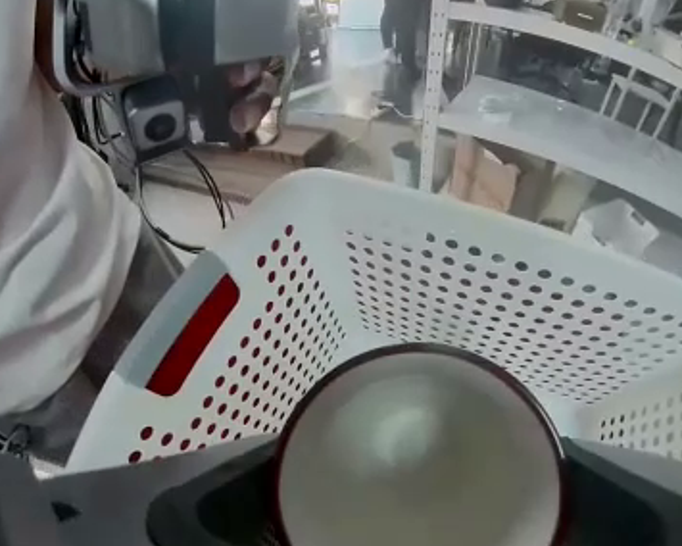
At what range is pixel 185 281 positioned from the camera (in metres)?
0.16

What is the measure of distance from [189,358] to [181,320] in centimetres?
2.5

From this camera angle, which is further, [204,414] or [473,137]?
[473,137]

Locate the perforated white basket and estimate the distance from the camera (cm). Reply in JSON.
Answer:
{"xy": [583, 291], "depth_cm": 14.7}

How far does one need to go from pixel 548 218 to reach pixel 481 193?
354 mm

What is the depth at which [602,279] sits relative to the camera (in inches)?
5.21

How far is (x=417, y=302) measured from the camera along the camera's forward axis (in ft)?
0.83

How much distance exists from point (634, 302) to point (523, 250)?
8.9 centimetres

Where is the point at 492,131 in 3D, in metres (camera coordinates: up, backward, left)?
(0.512, -0.867, -0.501)

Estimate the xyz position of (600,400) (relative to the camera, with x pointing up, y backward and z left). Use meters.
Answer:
(-0.142, -0.215, -0.279)

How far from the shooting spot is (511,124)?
0.88 meters

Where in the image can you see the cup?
(415, 483)

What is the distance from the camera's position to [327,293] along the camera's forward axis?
28.1 cm

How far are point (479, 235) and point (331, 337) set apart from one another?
202mm

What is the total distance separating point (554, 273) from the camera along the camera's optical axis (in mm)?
152

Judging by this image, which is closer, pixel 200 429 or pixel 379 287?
pixel 200 429

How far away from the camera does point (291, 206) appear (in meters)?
0.21

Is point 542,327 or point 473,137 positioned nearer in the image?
point 542,327

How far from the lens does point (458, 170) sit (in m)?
1.27
